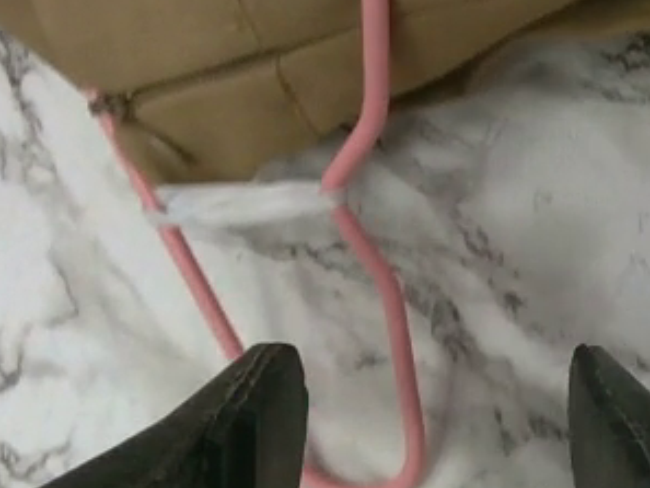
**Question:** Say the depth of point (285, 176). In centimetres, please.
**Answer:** In camera coordinates, point (285, 176) has a depth of 19.8 cm.

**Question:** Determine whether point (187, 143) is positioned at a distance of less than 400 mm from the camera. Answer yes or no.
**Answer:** yes

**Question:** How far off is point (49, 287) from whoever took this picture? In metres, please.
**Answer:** Measured from the camera, point (49, 287) is 0.256 m away.

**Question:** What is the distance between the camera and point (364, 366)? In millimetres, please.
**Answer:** Along the camera's viewing axis, point (364, 366) is 210 mm out.

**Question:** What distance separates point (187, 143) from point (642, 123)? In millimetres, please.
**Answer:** The distance separating point (187, 143) and point (642, 123) is roughly 87 mm.

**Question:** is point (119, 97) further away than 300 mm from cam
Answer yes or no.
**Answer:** no

